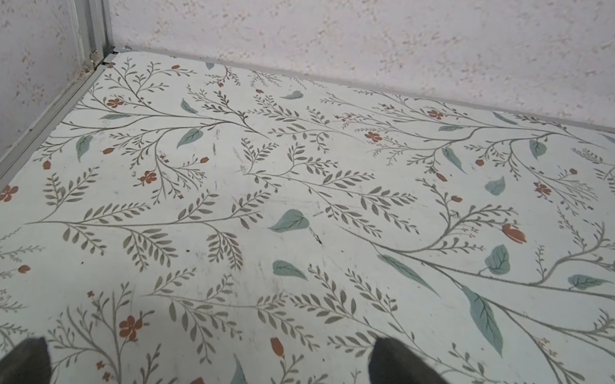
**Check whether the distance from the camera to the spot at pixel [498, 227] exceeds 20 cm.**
yes

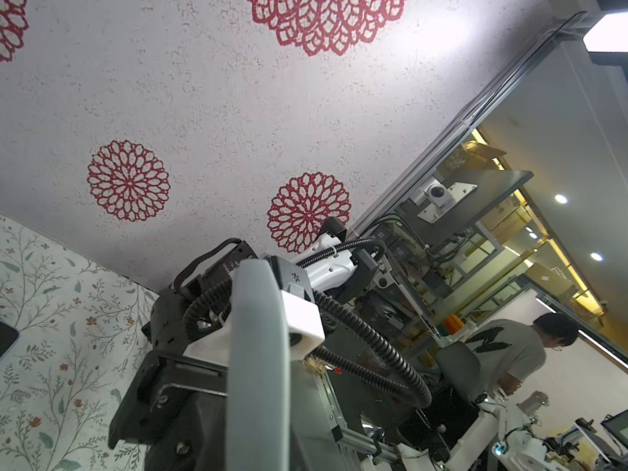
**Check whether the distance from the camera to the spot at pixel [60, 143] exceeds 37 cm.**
yes

